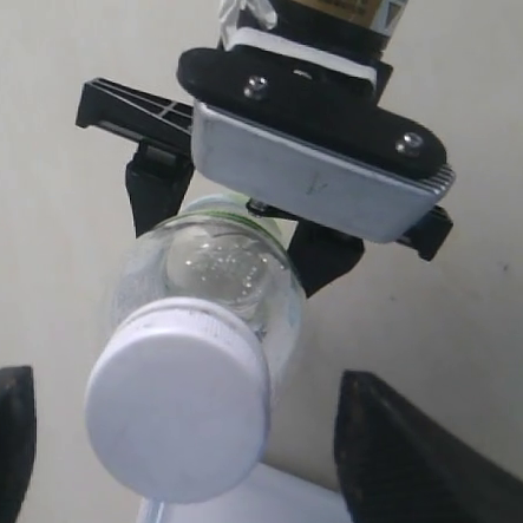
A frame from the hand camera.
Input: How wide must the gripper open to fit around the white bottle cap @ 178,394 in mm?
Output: about 38 mm
